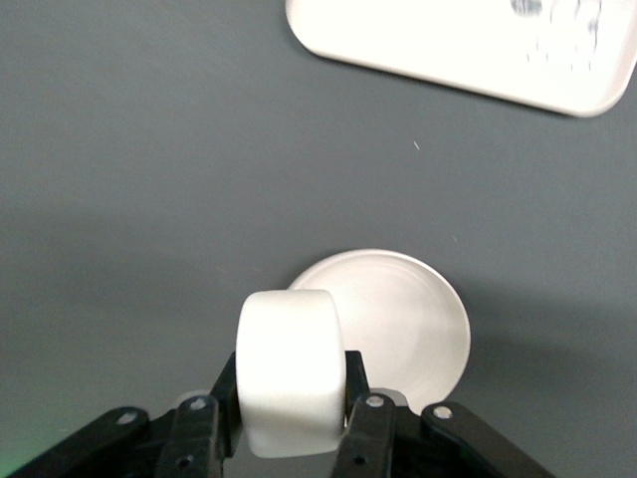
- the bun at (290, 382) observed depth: 0.124 m
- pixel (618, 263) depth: 0.388 m
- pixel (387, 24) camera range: 0.339 m
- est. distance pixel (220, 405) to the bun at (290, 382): 0.023 m
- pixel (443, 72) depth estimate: 0.347 m
